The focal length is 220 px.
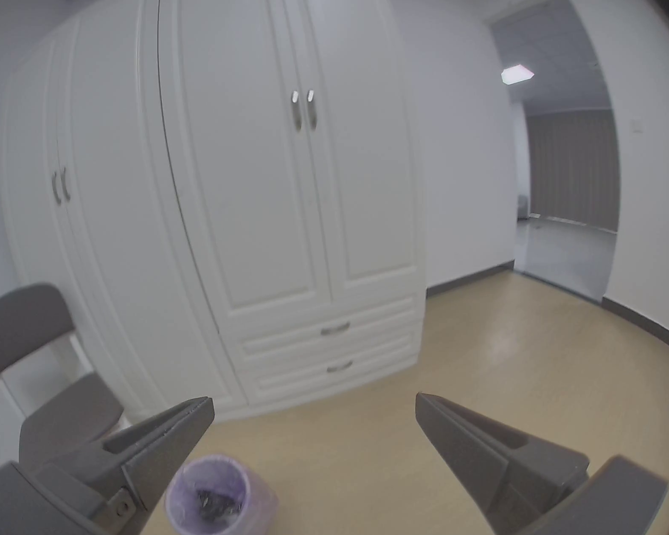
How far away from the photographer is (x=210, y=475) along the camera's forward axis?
0.38 meters

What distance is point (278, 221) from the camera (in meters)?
0.63

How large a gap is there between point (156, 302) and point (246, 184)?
1.507 feet

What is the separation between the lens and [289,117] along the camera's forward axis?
557 millimetres

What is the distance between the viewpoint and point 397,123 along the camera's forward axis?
0.66m

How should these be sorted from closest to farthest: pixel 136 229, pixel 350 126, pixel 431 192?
pixel 136 229, pixel 350 126, pixel 431 192

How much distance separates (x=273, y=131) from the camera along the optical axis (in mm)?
554

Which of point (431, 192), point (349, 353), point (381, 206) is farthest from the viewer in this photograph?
point (431, 192)

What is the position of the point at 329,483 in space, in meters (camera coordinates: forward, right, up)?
(0.503, 0.003, -0.674)

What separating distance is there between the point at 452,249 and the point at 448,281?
0.25m

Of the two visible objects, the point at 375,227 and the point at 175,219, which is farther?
the point at 375,227

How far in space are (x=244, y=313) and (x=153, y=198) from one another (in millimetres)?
445

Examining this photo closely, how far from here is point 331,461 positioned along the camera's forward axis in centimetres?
57.7

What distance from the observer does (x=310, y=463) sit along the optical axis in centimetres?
57.4

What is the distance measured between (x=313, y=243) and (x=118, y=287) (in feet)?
2.13

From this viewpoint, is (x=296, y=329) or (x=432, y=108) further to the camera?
(x=432, y=108)

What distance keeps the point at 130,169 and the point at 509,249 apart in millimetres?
2689

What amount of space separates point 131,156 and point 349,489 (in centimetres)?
118.1

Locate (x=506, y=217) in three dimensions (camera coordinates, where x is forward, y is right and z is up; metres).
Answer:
(1.741, 1.566, 0.477)

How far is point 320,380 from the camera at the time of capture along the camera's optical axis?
825mm

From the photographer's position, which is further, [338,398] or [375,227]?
[338,398]

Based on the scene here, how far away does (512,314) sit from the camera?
4.145ft

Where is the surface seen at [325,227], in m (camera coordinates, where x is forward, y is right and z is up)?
(0.678, -0.025, 0.124)
